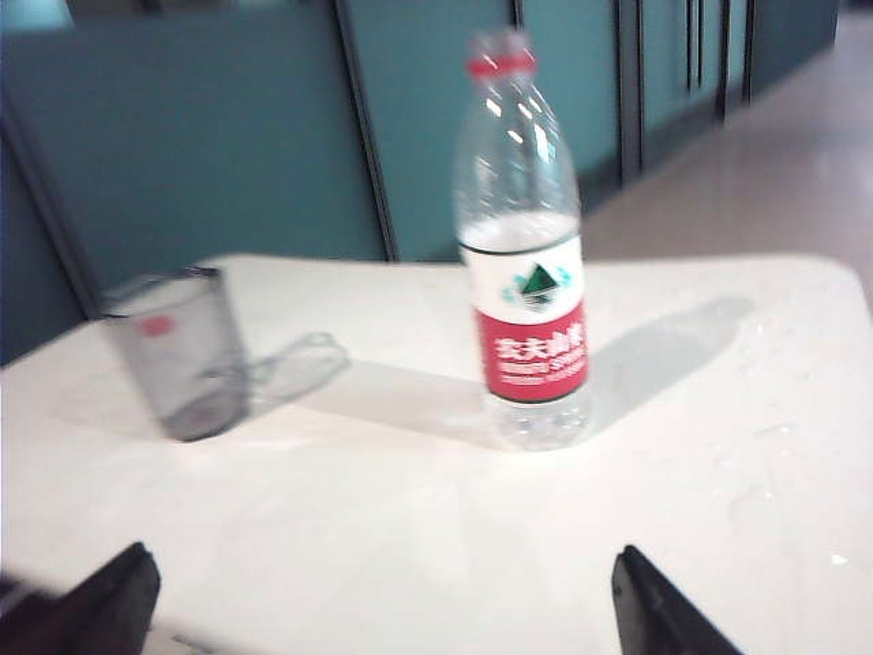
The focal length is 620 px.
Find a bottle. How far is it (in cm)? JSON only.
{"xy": [516, 191], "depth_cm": 30.4}
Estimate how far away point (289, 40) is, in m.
1.809
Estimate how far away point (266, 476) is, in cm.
38.8
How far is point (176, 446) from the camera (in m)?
0.434
